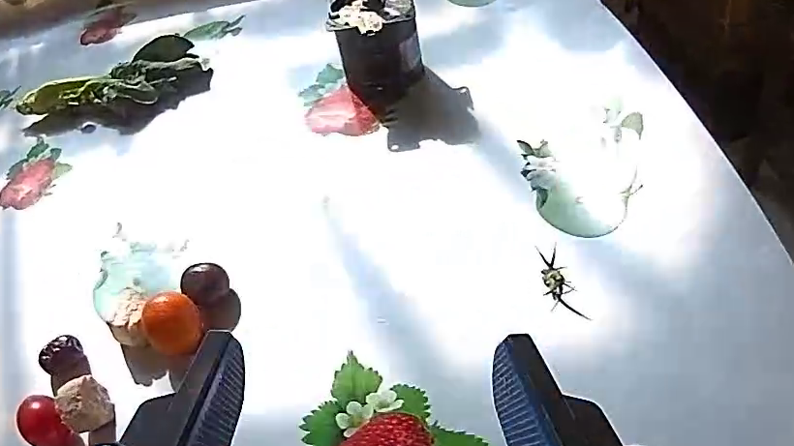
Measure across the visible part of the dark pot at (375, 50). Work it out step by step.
Real size ≈ 5.6 cm
Opposite edges: (336, 44), (416, 29)
Apparent size = sqrt((416 - 336)^2 + (44 - 29)^2) = 81 px
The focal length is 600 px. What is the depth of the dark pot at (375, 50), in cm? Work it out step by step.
Depth = focal length * real size / apparent size = 600 * 5.6 / 81 = 41.5 cm
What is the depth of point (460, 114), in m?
0.39
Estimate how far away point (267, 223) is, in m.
0.35
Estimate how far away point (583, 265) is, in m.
0.28
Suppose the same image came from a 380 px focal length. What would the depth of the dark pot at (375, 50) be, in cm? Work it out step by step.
Depth = focal length * real size / apparent size = 380 * 5.6 / 81 = 26.3 cm
